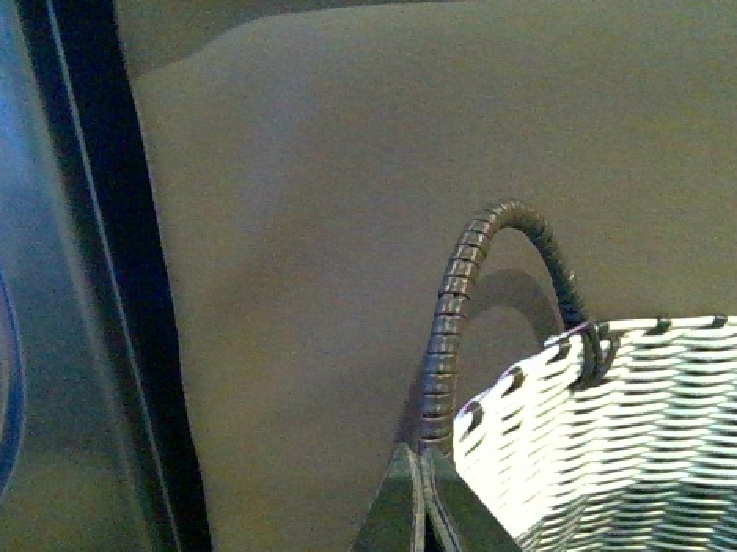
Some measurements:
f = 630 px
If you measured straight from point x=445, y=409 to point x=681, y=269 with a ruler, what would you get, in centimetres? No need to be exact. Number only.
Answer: 18
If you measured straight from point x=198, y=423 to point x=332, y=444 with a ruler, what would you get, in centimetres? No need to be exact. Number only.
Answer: 8
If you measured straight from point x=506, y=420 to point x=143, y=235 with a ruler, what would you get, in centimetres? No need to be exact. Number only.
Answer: 21
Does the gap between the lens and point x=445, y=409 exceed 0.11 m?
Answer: Yes.
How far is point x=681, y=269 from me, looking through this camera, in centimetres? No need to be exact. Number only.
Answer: 32
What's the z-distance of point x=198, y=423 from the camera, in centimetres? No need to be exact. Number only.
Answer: 37
